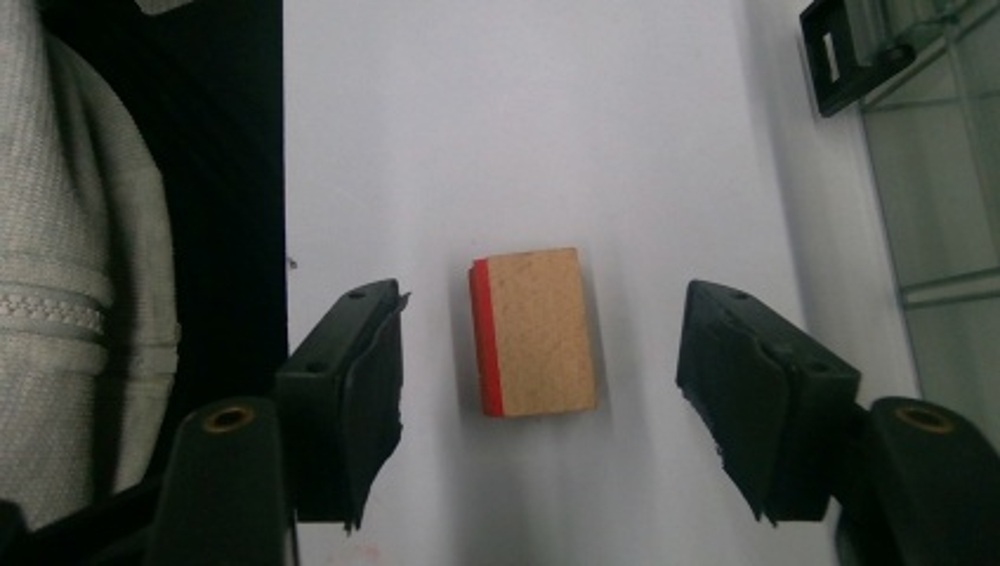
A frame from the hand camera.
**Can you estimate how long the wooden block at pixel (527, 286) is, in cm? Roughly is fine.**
Around 4cm

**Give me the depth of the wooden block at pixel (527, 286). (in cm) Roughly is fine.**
Around 11cm

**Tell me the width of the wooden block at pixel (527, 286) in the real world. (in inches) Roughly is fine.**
Around 1in

